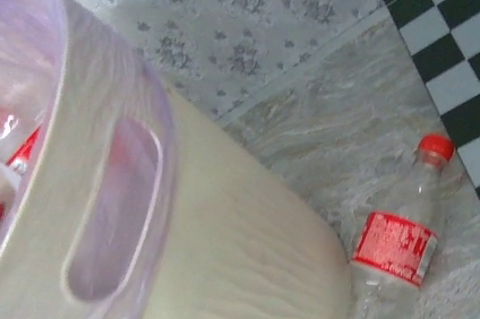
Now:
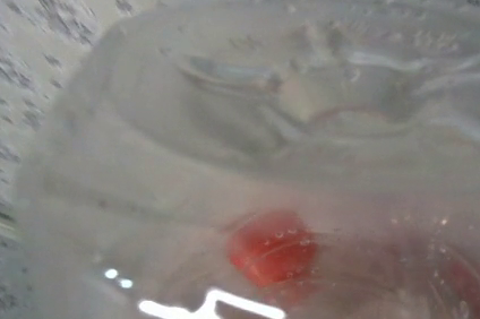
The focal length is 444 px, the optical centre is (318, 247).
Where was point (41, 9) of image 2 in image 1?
out of view
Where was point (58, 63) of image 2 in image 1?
out of view
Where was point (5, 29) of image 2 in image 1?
out of view
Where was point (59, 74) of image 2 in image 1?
out of view
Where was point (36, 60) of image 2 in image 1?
out of view
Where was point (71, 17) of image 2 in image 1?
out of view
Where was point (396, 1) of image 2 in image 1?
out of view
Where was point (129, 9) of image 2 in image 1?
out of view
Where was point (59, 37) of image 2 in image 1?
out of view
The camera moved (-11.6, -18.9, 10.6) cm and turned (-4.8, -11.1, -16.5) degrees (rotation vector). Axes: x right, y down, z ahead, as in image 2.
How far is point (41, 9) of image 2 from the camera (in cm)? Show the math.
Same point in image 1: out of view, so can't triangulate
Depth ~ 35.9 cm
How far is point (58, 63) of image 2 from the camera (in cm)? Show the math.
Same point in image 1: out of view, so can't triangulate
Depth ~ 41.3 cm
